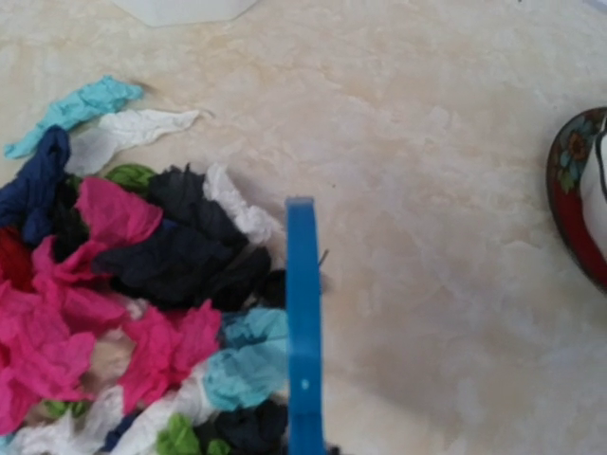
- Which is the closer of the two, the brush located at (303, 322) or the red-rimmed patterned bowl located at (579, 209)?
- The brush, by the look of it.
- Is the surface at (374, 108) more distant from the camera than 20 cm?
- Yes.
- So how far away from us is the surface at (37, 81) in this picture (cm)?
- 32.2 cm or so.
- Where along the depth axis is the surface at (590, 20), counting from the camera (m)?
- Somewhere near 0.376 m.
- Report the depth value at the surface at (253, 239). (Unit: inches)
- It's 10.4 in away.
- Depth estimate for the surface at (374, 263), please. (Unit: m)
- It's 0.280 m away.
